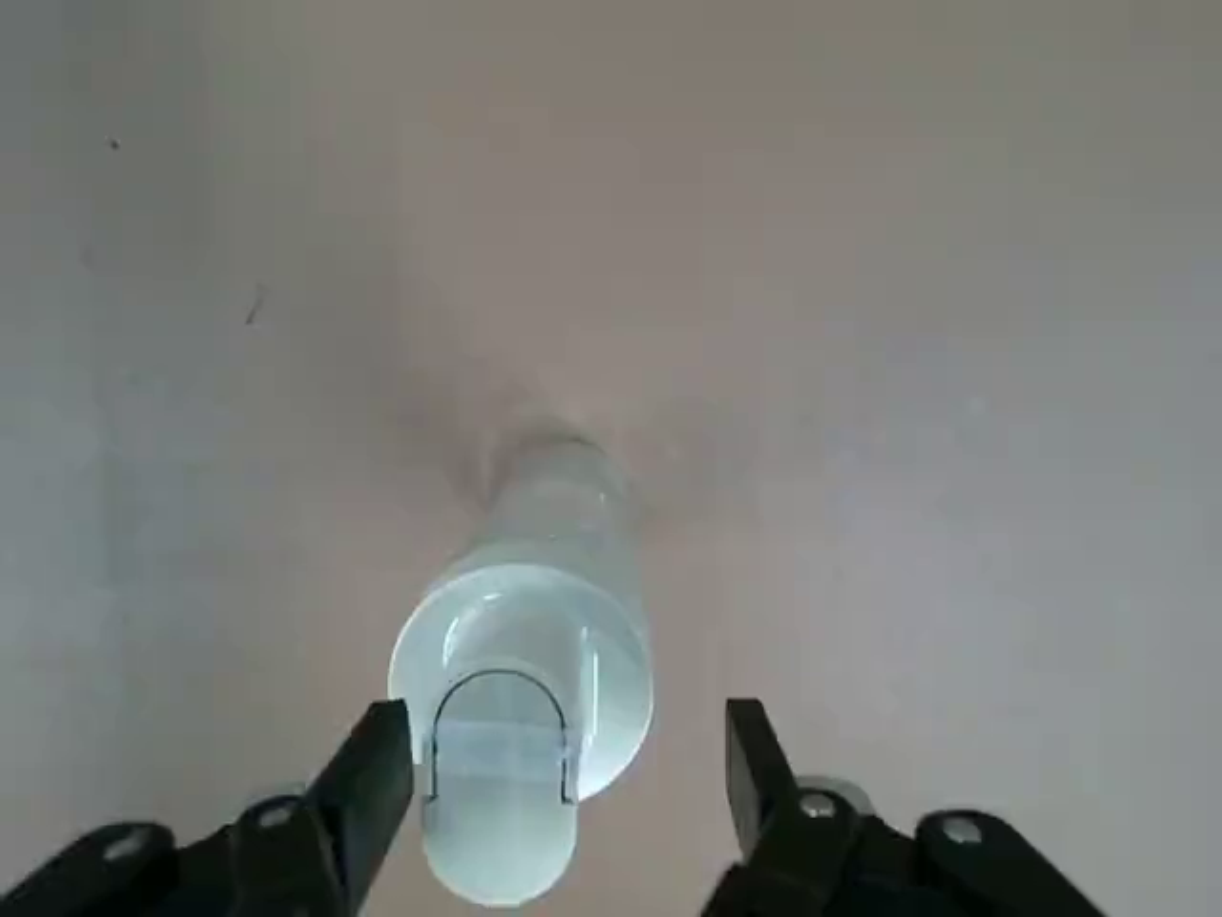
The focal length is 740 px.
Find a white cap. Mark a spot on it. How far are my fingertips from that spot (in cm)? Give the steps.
Where the fingertips would meet: at (573, 721), depth ≈ 15.6 cm
White cap: at (499, 759), depth ≈ 13.5 cm
Forward = object depth - fingertip depth = 13.5 - 15.6 = -2.1 cm
Right of the fingertips ≈ -1.2 cm
Down from the fingertips ≈ 0.0 cm
Straight-line distance = √(forward² + right² + down²) = √((-2.1)² + (-1.2)² + 0.0²) = 2.4 cm
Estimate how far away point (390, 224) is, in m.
0.360
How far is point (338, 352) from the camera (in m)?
0.370
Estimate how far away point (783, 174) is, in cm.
35.8
